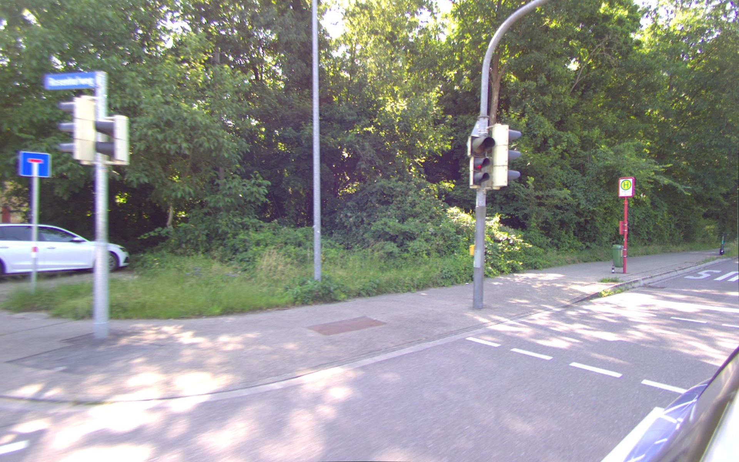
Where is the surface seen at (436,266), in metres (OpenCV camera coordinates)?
(2.05, 1.09, 10.86)

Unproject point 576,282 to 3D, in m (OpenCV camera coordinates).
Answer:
(5.59, 1.42, 10.09)

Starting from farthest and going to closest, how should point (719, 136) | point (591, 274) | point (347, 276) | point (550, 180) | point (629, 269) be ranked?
point (719, 136) → point (550, 180) → point (629, 269) → point (591, 274) → point (347, 276)

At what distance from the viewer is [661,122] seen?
26928 mm

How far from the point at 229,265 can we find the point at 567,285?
31.1 ft

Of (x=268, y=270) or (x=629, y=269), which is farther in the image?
(x=629, y=269)

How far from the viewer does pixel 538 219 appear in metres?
15.8

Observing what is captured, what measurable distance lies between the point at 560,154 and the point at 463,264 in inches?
503

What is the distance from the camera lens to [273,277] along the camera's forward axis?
874 cm

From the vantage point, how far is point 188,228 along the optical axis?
14.9 meters

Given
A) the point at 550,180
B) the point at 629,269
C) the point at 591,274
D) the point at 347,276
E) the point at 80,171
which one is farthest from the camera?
the point at 550,180

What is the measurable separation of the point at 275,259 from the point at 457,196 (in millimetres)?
9942

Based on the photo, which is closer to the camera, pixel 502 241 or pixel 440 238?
pixel 440 238

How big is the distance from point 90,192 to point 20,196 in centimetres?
231

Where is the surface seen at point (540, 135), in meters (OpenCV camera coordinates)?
(7.93, -3.96, 17.26)

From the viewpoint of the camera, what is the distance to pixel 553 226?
58.3ft

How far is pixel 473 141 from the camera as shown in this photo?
7261mm

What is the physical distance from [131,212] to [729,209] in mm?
45680

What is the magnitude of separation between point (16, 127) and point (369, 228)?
1121 centimetres

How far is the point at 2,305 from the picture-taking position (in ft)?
22.5

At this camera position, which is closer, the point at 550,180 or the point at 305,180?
the point at 305,180

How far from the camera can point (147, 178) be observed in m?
11.7

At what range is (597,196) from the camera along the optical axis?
57.8 ft
